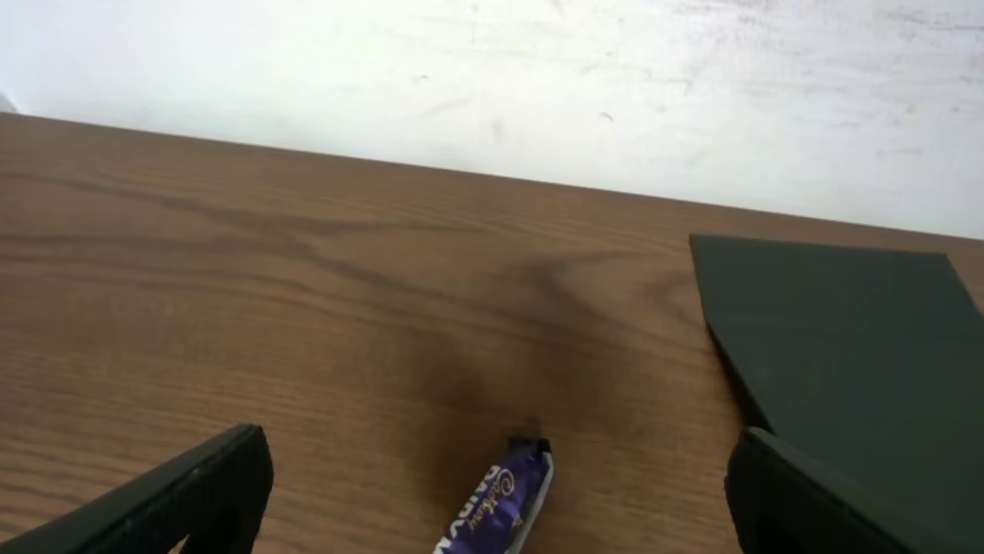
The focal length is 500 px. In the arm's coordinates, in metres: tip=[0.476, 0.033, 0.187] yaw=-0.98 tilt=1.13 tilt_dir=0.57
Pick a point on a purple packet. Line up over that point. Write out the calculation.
Purple packet: pixel (494, 522)
Spot straight below the gripper: below the picture
Offset right in the picture ≈ 0.008 m
Offset up in the picture ≈ 0.025 m
Picture right, in the arm's axes = (cos(yaw), sin(yaw)) = (cos(-0.98), sin(-0.98)) = (0.557, -0.830)
Picture up, in the arm's axes = (-sin(yaw), cos(yaw)) = (0.830, 0.557)
Move = offset right · picture right + offset up · picture up = 0.008 · (0.557, -0.830) + 0.025 · (0.830, 0.557) = (0.025, 0.007) m
Goal = tip + move = (0.476, 0.033) + (0.025, 0.007) = (0.501, 0.040) m
Length of the move = √(0.025² + 0.007²) = 0.026 m
Already lined up (within 0.02 m)? 0.026 ≥ 0.02, so no
